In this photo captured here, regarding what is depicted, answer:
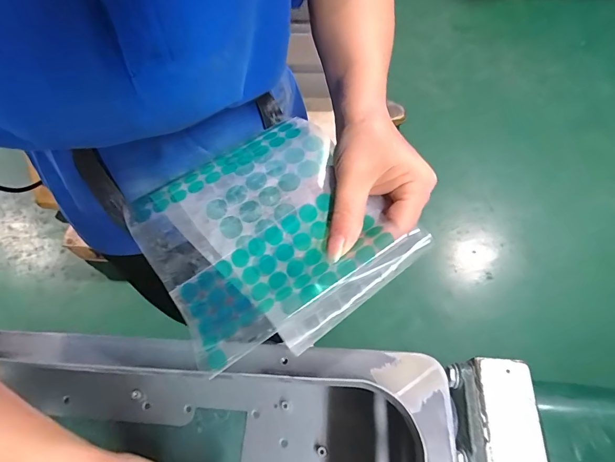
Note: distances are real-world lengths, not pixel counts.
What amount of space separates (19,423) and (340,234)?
0.695ft

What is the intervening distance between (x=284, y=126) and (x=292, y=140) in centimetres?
2.0

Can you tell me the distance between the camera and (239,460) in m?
0.323

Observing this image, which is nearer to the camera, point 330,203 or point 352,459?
point 330,203

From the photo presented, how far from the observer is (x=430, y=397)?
0.786 ft

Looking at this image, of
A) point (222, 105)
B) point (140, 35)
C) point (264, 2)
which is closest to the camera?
point (140, 35)

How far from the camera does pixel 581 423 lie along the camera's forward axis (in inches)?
12.63

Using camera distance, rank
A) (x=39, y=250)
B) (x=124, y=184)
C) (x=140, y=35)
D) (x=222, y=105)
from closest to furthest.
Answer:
(x=140, y=35), (x=222, y=105), (x=124, y=184), (x=39, y=250)

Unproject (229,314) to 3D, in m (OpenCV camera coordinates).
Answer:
(-0.048, 0.051, 0.232)

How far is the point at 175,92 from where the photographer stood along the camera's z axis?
25.8 cm

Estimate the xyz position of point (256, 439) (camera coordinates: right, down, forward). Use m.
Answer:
(-0.045, 0.184, 0.330)

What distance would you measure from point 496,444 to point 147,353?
0.942ft

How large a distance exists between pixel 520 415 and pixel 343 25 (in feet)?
1.153

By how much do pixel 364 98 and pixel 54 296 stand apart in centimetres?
134.2

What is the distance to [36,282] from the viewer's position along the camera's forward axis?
1244 mm

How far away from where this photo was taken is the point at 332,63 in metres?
0.292

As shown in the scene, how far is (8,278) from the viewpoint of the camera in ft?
4.217

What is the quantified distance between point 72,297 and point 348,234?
1.307m

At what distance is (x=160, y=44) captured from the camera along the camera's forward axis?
0.225 meters

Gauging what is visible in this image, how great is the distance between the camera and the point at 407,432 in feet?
1.053

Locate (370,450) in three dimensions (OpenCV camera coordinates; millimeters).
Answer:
(55, 189, 323)

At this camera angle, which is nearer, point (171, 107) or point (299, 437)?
point (171, 107)
